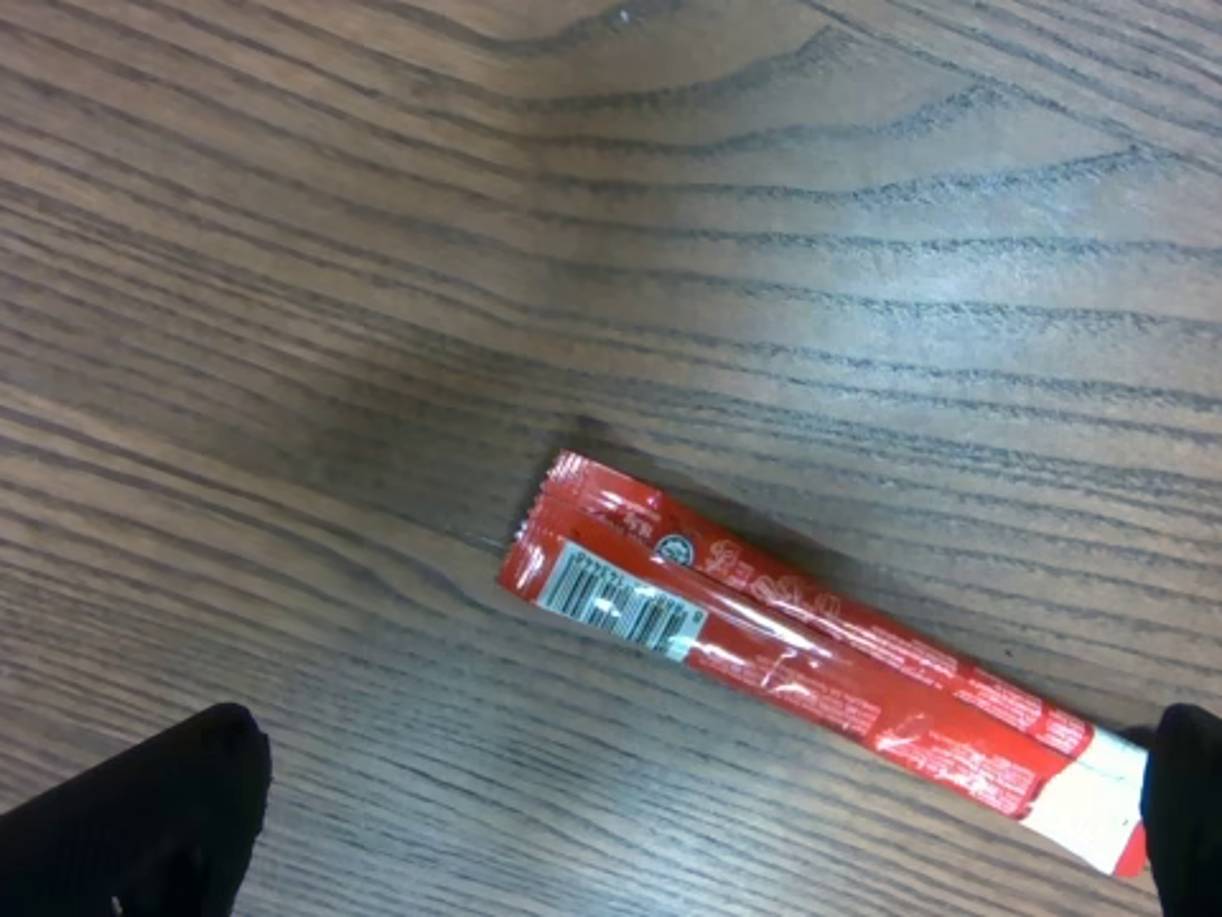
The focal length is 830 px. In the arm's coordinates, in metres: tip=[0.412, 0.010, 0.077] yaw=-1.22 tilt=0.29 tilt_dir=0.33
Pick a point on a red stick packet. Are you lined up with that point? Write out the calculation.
Red stick packet: pixel (579, 569)
Spot straight below the gripper: (685, 568)
Error right in the image ≈ -0.022 m
Error up in the image ≈ -0.001 m
Image right, in the arm's axes = (cos(yaw), sin(yaw)) = (cos(-1.22), sin(-1.22)) = (0.344, -0.939)
Image up, in the arm's axes = (-sin(yaw), cos(yaw)) = (0.939, 0.344)
Move = error right · image right + error up · image up = -0.022 · (0.344, -0.939) + (-0.001) · (0.939, 0.344) = (-0.009, 0.020) m
New position = tip + move = (0.412, 0.010) + (-0.009, 0.020) = (0.403, 0.030) m
Distance to move = √((-0.009)² + 0.020²) = 0.022 m
Lined up (within 0.02 m)? 0.022 ≥ 0.02, so no
